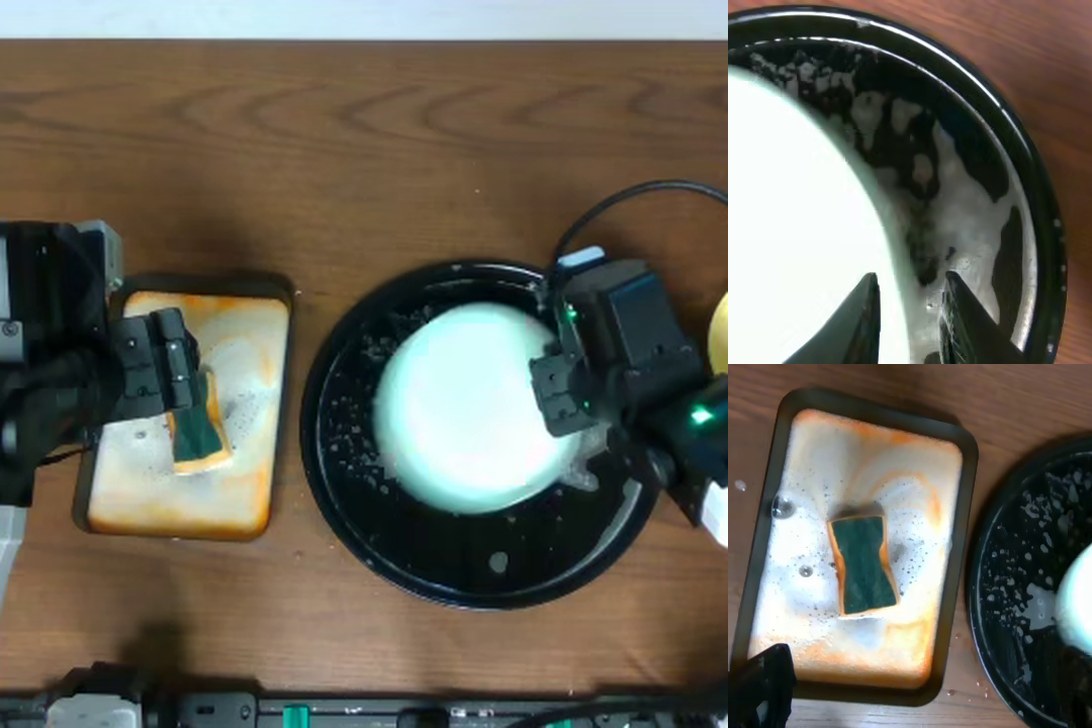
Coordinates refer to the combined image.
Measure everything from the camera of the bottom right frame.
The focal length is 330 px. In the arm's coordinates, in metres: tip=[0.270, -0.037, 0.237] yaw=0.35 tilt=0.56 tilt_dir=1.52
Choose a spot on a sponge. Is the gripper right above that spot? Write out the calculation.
Sponge: pixel (863, 561)
Spot straight below the gripper: (868, 594)
Offset right in the picture ≈ -0.004 m
Offset up in the picture ≈ 0.030 m
Picture right, in the arm's axes = (cos(yaw), sin(yaw)) = (cos(0.35), sin(0.35)) = (0.939, 0.343)
Picture up, in the arm's axes = (-sin(yaw), cos(yaw)) = (-0.343, 0.939)
Move = offset right × picture right + offset up × picture up = -0.004 × (0.939, 0.343) + 0.030 × (-0.343, 0.939) = (-0.014, 0.027) m
Target = tip + move = (0.270, -0.037) + (-0.014, 0.027) = (0.256, -0.010) m
Distance to move = √((-0.014)² + 0.027²) = 0.030 m
Lined up (within 0.02 m)? 0.030 ≥ 0.02, so no
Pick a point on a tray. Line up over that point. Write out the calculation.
Tray: pixel (1003, 607)
Spot straight below the gripper: (868, 594)
Offset right in the picture ≈ 0.150 m
Offset up in the picture ≈ -0.018 m
Picture right, in the arm's axes = (cos(yaw), sin(yaw)) = (cos(0.35), sin(0.35)) = (0.939, 0.343)
Picture up, in the arm's axes = (-sin(yaw), cos(yaw)) = (-0.343, 0.939)
Move = offset right × picture right + offset up × picture up = 0.150 × (0.939, 0.343) + (-0.018) × (-0.343, 0.939) = (0.147, 0.035) m
Target = tip + move = (0.270, -0.037) + (0.147, 0.035) = (0.417, -0.002) m
Distance to move = √(0.147² + 0.035²) = 0.151 m
Already lined up (within 0.02 m)? 0.151 ≥ 0.02, so no
